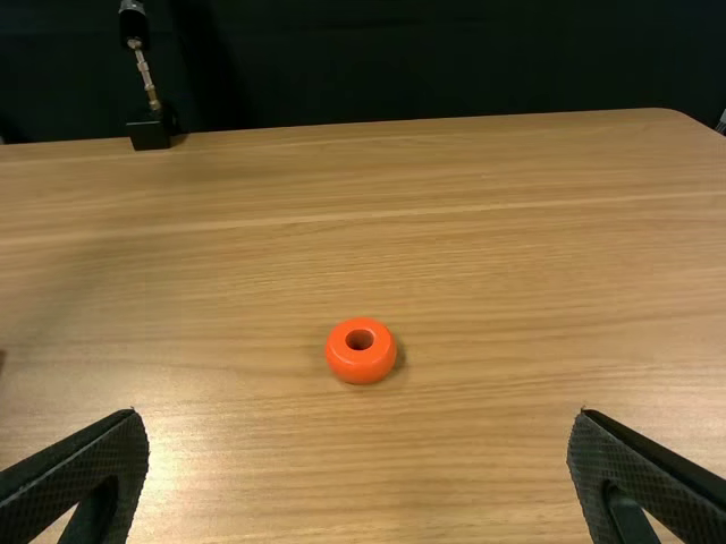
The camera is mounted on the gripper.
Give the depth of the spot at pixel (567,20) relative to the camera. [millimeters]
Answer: 618
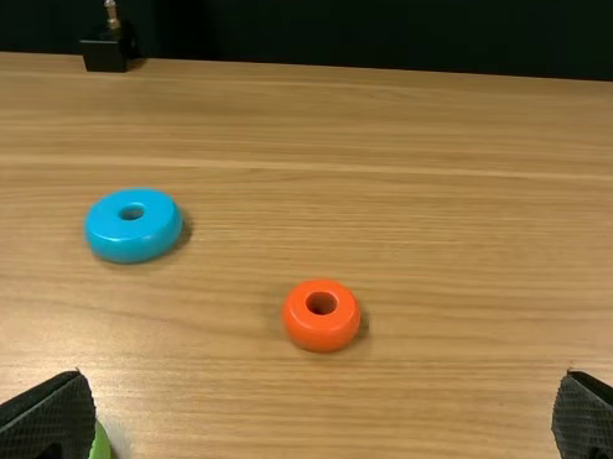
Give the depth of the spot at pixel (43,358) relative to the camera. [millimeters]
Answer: 259
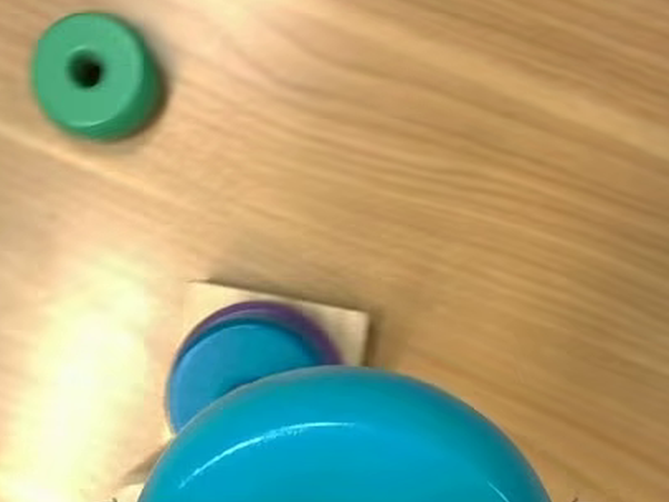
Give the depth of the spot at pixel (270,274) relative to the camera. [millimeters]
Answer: 310
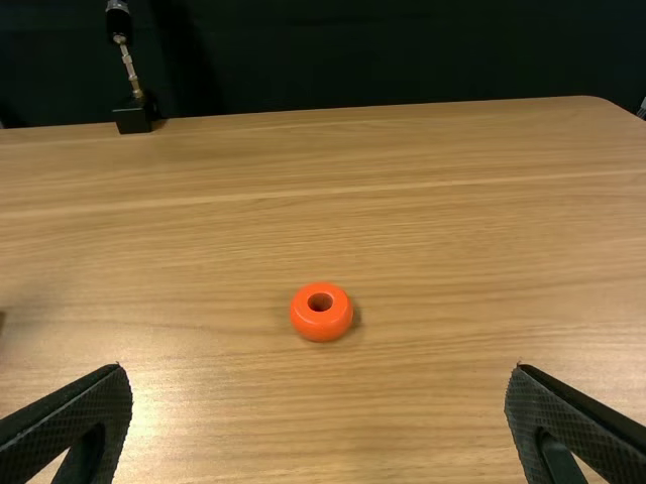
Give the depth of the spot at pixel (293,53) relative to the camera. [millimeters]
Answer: 656
